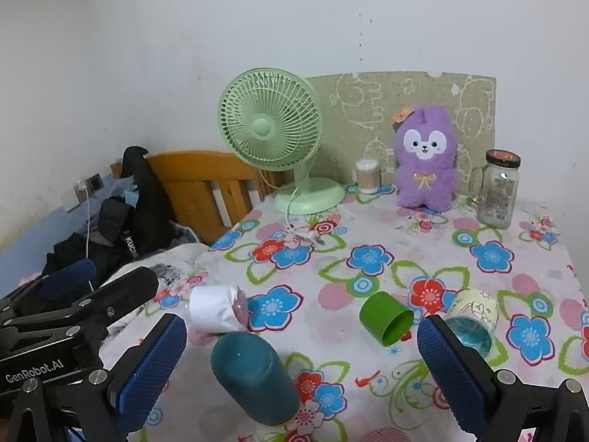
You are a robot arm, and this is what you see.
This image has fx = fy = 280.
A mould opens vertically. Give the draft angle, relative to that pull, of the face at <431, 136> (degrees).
41
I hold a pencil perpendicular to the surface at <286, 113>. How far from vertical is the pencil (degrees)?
88
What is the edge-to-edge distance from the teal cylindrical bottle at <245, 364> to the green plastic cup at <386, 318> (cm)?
11
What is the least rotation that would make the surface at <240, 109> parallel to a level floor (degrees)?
83
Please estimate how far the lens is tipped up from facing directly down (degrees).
61
